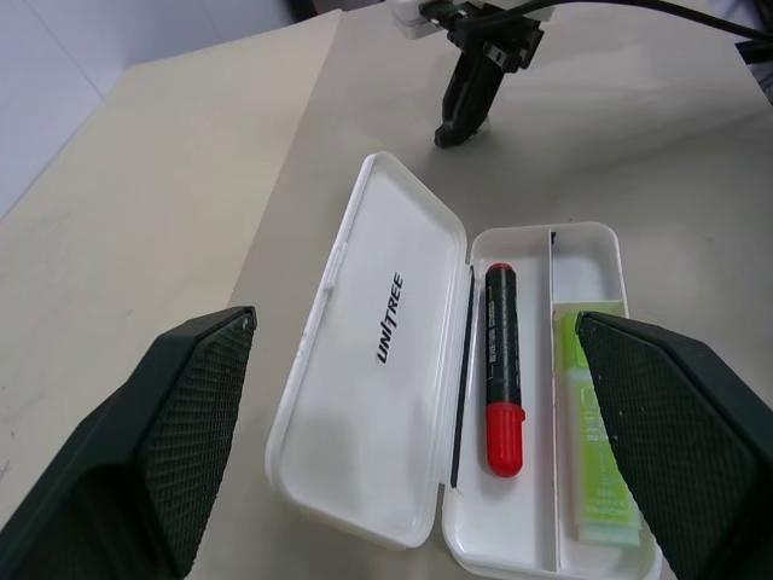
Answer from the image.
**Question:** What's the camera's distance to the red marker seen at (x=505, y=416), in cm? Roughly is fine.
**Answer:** 22

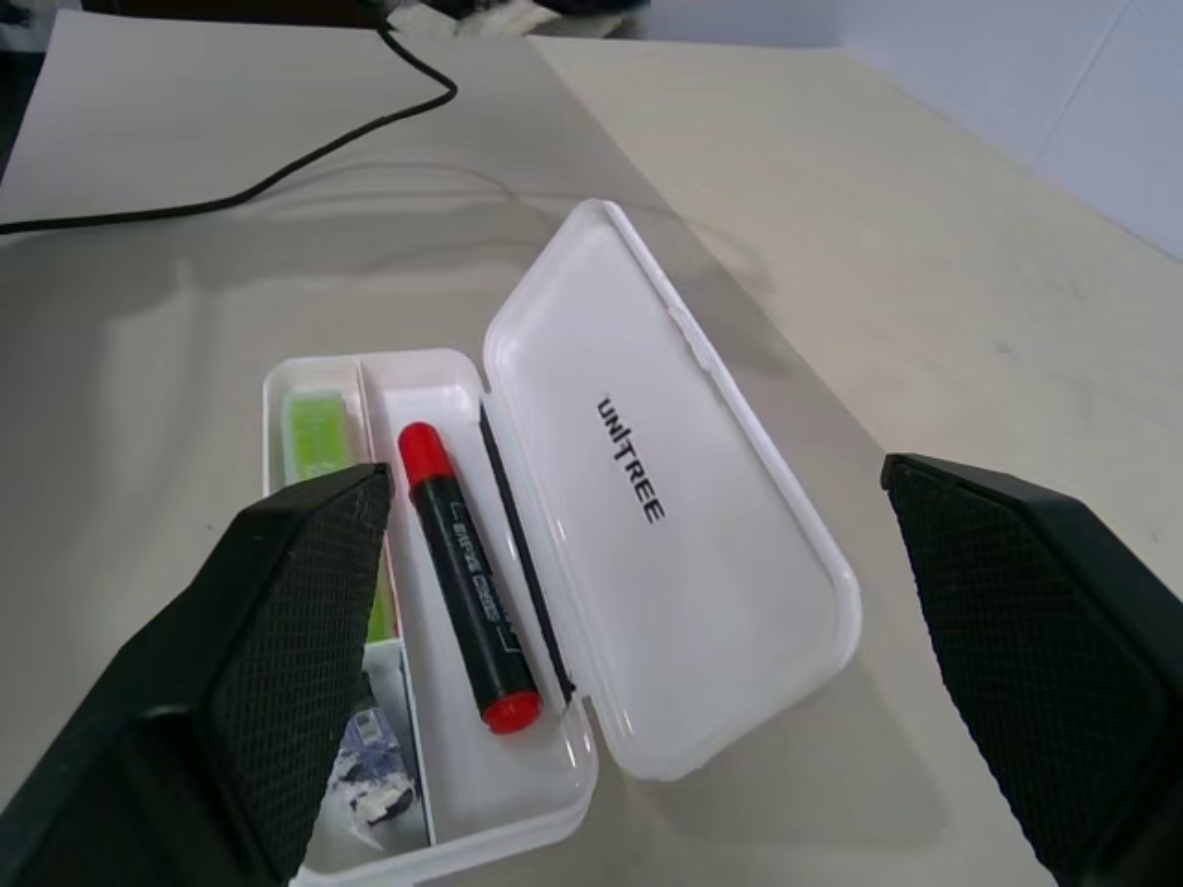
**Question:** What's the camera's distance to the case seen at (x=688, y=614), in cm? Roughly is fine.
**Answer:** 20

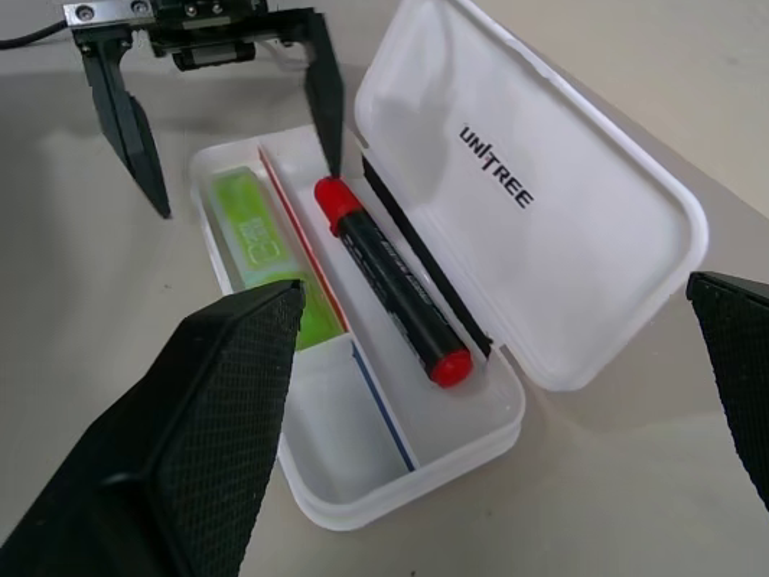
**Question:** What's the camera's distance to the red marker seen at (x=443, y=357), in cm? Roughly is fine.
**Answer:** 21

